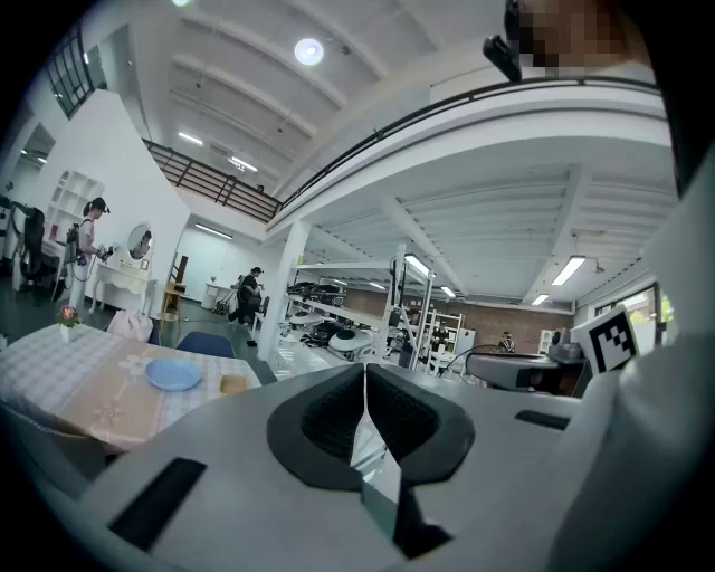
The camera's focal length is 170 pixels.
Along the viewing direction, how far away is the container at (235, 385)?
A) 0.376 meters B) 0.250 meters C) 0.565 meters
C

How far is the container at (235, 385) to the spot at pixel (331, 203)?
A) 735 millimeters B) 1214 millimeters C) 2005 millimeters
C

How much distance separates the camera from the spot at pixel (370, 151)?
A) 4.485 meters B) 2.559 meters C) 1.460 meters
C

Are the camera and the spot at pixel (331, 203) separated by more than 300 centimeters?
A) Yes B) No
B

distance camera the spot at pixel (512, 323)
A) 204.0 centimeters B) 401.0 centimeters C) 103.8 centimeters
B

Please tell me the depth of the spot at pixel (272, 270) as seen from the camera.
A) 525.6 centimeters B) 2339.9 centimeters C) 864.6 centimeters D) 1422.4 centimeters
A

